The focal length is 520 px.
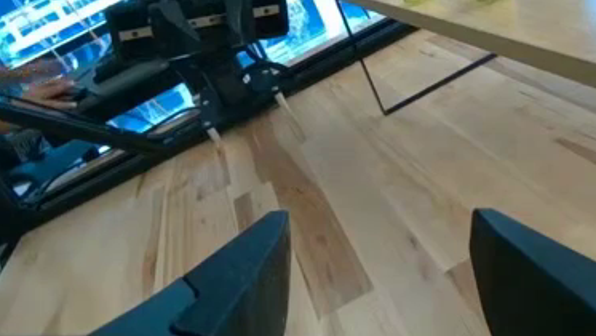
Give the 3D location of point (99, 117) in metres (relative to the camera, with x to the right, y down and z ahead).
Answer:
(-0.404, -0.105, 1.093)

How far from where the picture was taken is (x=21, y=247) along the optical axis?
0.731 m

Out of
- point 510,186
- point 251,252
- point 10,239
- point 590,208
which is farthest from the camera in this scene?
point 10,239

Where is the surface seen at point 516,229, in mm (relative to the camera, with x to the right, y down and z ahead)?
(40, 11, 92)

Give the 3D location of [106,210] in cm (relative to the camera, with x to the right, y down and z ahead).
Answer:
(-25.0, 5.4, 70.4)

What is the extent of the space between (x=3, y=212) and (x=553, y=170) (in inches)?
27.89

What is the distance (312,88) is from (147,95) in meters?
0.484

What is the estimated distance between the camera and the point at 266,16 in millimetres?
579

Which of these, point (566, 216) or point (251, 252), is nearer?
point (251, 252)

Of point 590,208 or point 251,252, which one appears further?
point 590,208

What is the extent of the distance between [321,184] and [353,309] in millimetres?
175

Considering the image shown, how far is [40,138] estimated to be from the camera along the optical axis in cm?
84.9

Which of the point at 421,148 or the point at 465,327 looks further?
the point at 421,148

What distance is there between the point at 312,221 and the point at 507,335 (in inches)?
14.68

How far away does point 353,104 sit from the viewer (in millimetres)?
631

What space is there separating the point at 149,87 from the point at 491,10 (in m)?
0.927

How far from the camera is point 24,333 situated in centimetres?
52.7

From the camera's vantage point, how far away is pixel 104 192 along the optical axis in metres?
0.769

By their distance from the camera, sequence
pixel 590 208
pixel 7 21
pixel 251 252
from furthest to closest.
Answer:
pixel 7 21, pixel 590 208, pixel 251 252

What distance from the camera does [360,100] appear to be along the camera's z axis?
2.094ft

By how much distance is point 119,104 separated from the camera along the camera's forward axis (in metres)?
1.093

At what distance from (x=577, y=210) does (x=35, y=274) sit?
1.907 feet

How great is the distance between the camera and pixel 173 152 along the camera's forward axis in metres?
0.765
